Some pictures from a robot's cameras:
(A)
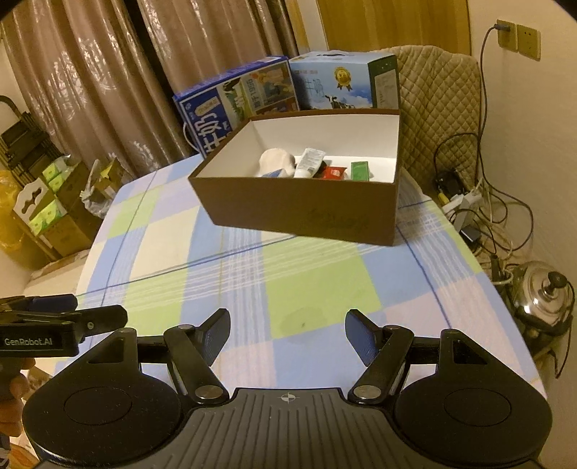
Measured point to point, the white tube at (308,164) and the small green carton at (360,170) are 4.5 in apart.
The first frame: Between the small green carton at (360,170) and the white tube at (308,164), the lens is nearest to the small green carton.
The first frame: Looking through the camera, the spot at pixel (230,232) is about 19.7 in away.
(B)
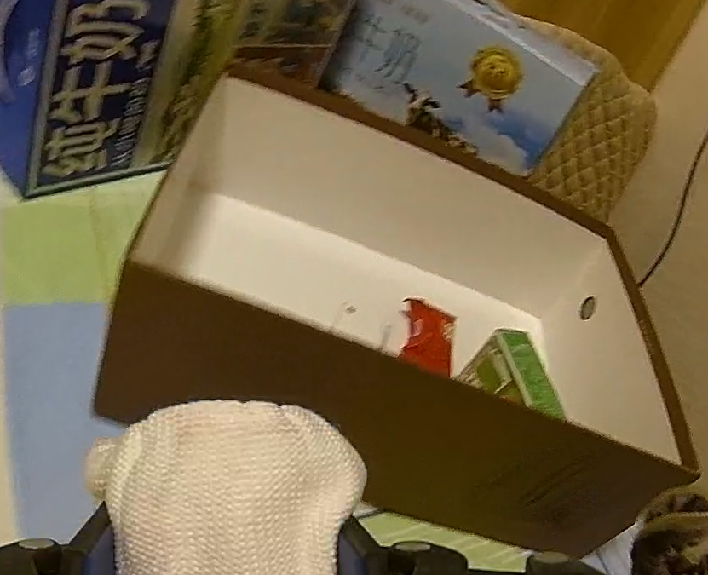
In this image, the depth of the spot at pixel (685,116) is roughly 34.7 in.
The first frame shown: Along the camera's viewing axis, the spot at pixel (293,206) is 15.7 in out.
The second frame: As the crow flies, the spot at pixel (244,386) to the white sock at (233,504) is 6.8 in.
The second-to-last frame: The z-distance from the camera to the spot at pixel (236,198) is 17.0 in.
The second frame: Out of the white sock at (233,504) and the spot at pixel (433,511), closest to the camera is the white sock at (233,504).
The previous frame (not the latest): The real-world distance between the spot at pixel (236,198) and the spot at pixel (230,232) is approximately 3.4 in.
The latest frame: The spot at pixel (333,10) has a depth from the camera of 20.0 in.
